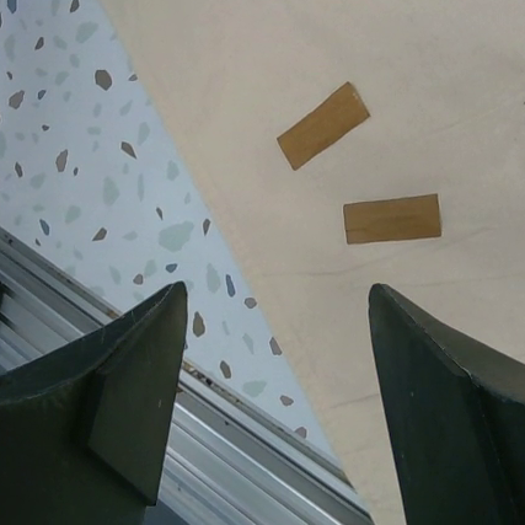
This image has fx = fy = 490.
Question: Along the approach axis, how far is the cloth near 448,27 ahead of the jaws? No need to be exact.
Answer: 17 centimeters

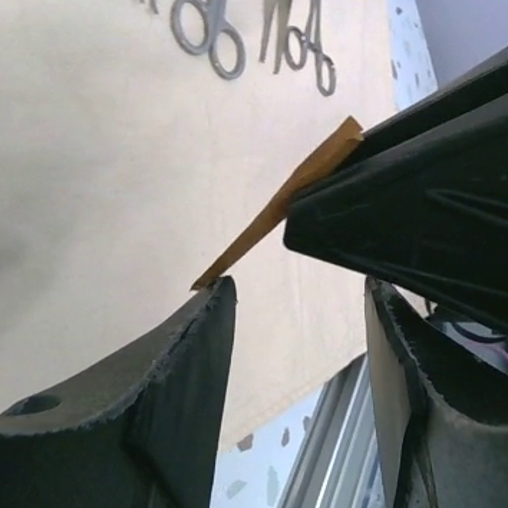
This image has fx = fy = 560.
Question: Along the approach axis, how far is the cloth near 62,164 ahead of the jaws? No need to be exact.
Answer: 6 centimeters

